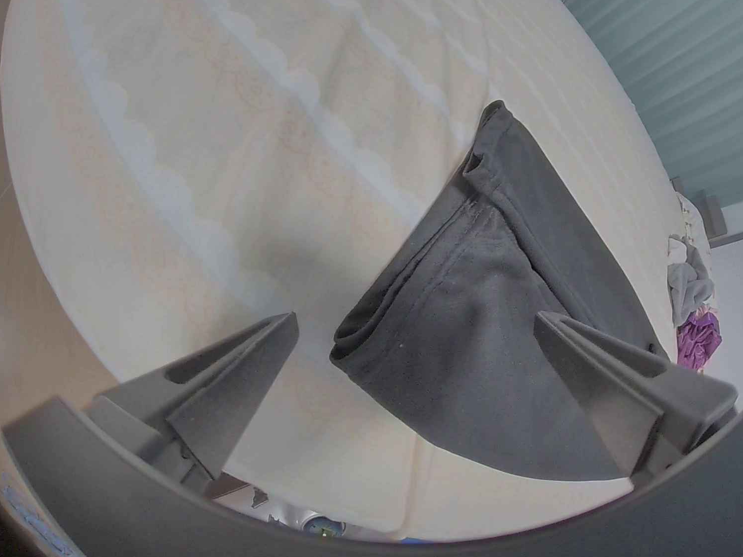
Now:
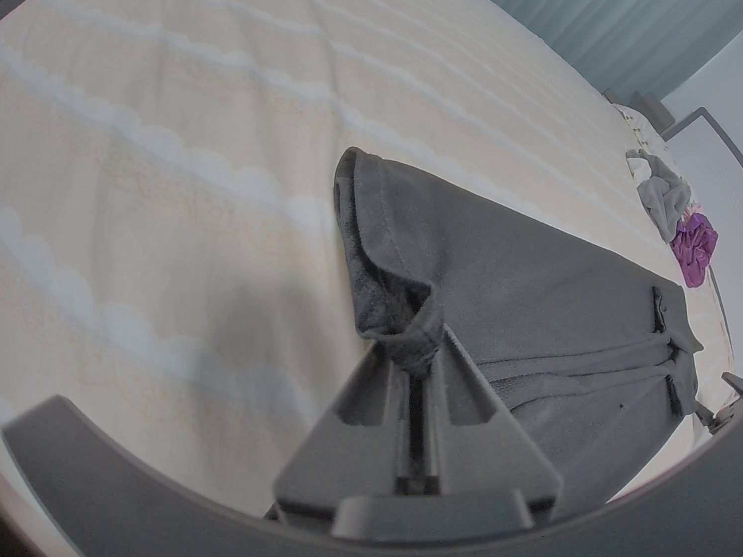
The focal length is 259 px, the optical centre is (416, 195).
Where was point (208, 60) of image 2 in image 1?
[412, 9]
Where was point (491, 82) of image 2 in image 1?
[582, 117]
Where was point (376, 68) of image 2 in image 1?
[512, 69]
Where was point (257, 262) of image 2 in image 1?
[428, 140]
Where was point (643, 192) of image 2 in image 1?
[672, 271]
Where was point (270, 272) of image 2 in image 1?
[434, 150]
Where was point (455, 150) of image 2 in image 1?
[548, 147]
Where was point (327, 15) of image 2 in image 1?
[485, 16]
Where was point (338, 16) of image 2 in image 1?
[491, 19]
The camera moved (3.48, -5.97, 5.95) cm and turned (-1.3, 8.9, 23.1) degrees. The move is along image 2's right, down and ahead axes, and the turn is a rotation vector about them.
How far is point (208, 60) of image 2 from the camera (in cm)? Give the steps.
In image 1: (412, 9)
Lens distortion: too large to triangulate
Depth ~ 12.2 cm
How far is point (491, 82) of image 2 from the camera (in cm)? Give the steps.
In image 1: (582, 117)
Lens distortion: too large to triangulate
Depth ~ 31.5 cm
